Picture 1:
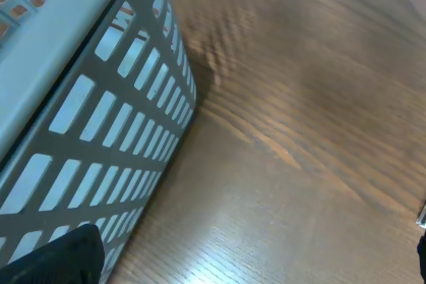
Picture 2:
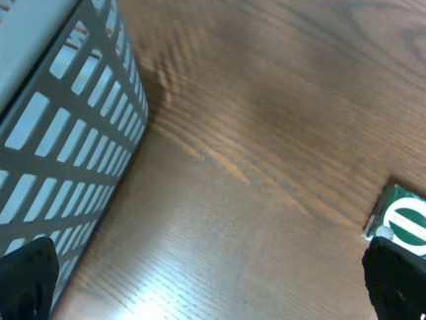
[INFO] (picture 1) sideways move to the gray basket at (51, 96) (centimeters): left 7.2
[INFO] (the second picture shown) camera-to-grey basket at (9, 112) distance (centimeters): 11.7
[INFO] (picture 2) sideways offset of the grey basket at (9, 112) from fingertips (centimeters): left 7.2
